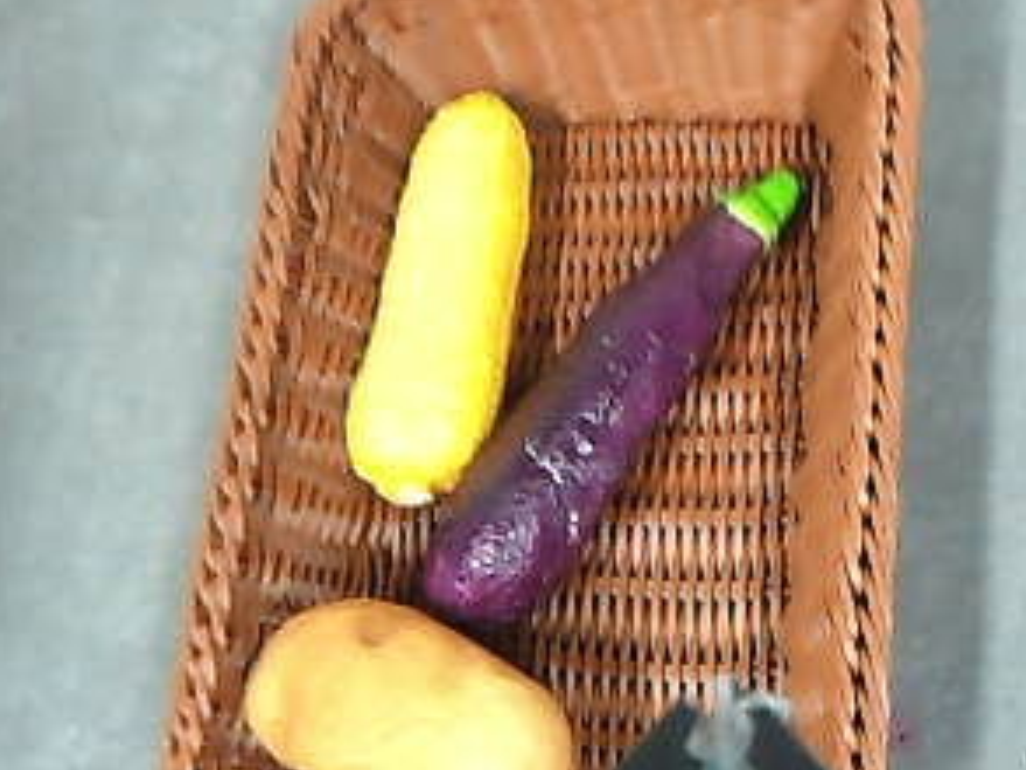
- Suppose this picture is shown in a mirrored, selfie-style preview. Does the tan potato appear on the left or right side of the purple eggplant? Format: JSON
- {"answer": "right"}
- Going sideways from the left border of the picture to the purple eggplant, would the path cross the tan potato's horizontal position? Format: JSON
- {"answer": "yes"}
